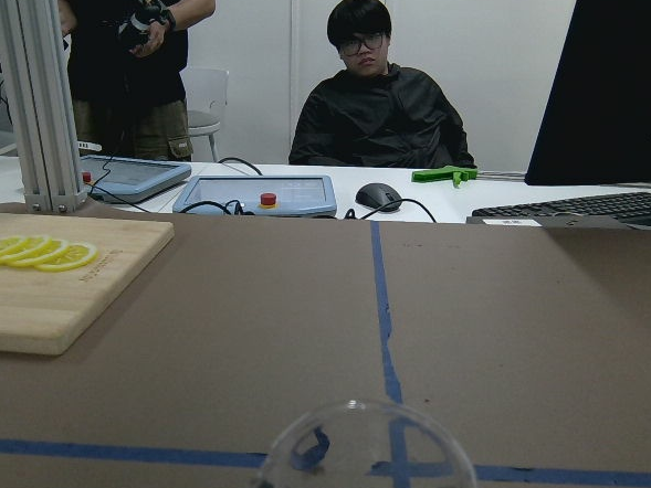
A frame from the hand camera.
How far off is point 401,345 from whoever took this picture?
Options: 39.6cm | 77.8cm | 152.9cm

39.6cm

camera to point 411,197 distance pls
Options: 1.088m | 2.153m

1.088m

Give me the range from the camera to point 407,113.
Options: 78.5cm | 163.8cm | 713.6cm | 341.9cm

163.8cm

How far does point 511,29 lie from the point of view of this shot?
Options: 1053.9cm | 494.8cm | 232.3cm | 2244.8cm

232.3cm

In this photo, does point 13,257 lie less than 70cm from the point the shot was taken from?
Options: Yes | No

Yes

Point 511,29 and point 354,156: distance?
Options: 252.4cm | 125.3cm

125.3cm

